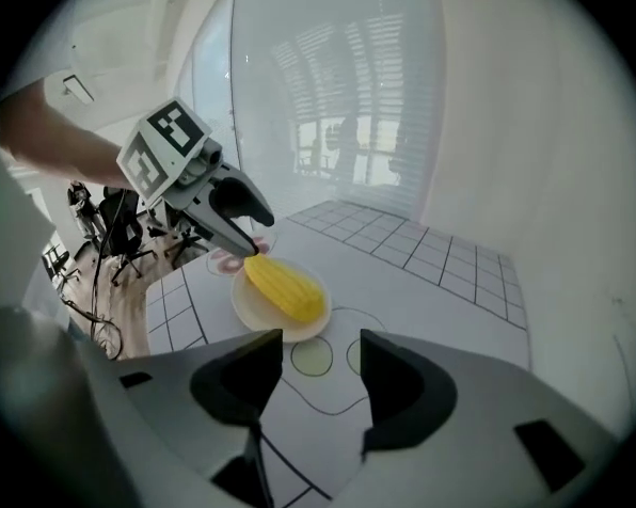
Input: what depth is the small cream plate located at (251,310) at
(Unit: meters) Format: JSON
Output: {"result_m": 0.201}
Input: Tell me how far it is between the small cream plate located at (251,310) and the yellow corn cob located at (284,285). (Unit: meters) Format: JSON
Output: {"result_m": 0.066}
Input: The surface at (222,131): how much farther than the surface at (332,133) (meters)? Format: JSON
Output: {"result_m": 0.389}
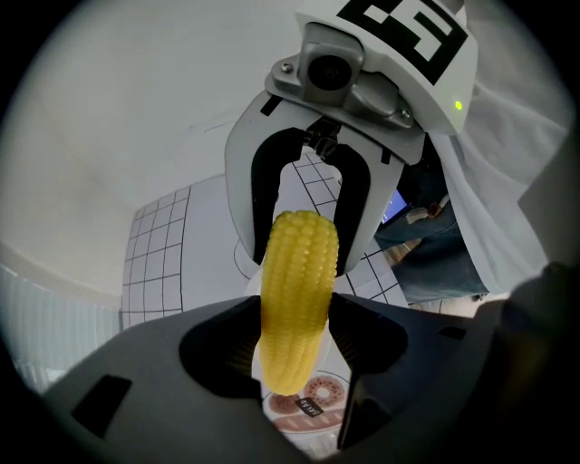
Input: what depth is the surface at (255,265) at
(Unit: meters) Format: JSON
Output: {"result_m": 0.224}
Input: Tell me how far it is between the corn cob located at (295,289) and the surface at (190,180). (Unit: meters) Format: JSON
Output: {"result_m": 0.415}
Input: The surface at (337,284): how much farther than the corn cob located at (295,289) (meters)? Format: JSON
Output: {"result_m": 0.147}
